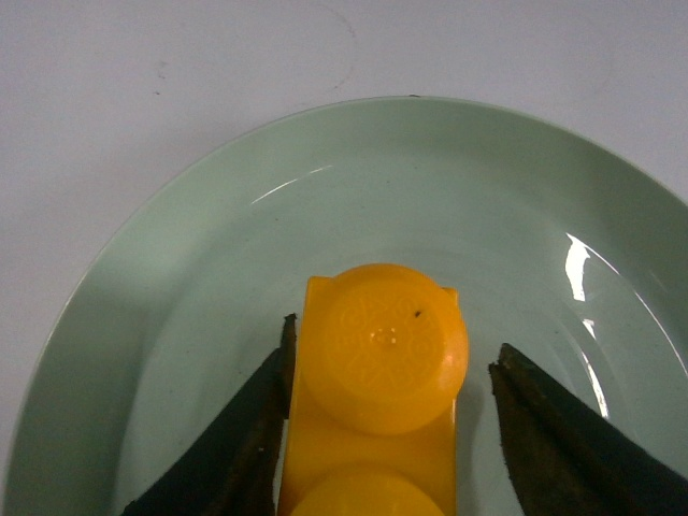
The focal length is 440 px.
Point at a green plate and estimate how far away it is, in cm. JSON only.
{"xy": [560, 244], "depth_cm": 12.7}
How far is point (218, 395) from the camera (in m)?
0.12
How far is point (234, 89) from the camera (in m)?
0.16
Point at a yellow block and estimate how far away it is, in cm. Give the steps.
Location: (383, 349)
Endpoints: (294, 386), (453, 400)
Size in pixels = sqrt((453 - 294)^2 + (400 - 386)^2) = 160 px
Real size: about 2.8 cm
Distance = focal length * real size / size in pixels = 440 * 2.8 / 160 = 7.7 cm
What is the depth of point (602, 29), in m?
0.17
